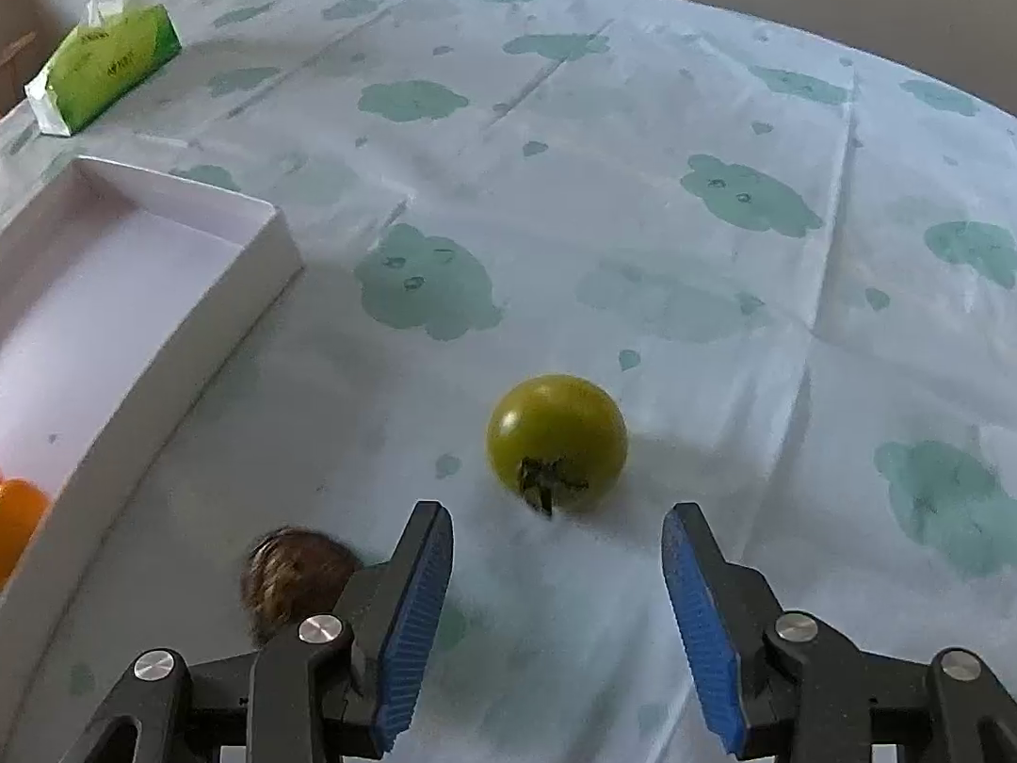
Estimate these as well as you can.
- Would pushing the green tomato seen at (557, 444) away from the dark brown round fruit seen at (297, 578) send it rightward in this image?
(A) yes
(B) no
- (A) yes
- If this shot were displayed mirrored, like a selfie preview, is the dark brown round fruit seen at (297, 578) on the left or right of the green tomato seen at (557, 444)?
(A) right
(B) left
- (A) right
